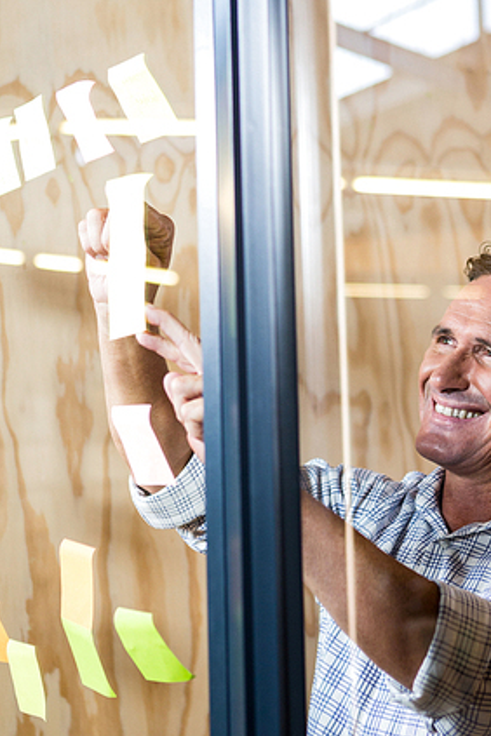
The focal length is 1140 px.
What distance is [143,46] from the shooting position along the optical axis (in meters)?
1.14

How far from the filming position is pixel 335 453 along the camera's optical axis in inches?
39.1

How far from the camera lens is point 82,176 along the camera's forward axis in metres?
1.24

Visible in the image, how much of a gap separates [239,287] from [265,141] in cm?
13

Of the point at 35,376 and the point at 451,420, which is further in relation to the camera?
the point at 35,376

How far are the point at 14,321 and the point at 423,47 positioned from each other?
63cm

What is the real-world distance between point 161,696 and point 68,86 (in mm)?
660

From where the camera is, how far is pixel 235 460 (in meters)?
1.01

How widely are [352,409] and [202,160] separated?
264mm

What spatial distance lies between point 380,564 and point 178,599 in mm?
259

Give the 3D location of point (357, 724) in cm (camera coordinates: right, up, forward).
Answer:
(10, -31, 101)

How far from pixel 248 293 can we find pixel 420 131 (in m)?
0.21

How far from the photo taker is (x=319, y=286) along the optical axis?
39.1 inches

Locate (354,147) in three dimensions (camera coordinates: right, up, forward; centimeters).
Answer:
(10, 19, 99)

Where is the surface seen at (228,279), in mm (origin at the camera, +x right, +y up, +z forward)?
(-15, 79, 1012)

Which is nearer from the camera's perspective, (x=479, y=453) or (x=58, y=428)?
(x=479, y=453)

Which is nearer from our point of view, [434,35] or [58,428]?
[434,35]

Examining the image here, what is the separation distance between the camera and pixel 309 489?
1002 mm

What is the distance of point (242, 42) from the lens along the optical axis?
1.01 m

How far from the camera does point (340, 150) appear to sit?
985 millimetres

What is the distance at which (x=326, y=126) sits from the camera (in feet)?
3.24
